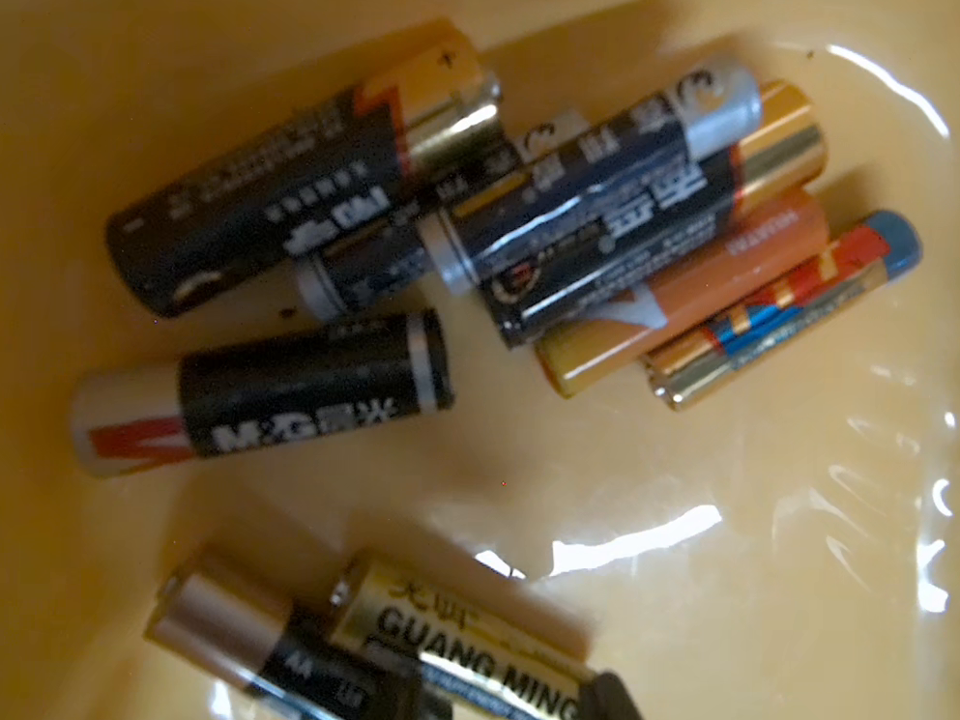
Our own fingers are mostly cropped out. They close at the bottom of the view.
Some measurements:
1. Report the depth value at the gold battery at pixel (x=485, y=660). Round it.
4 in
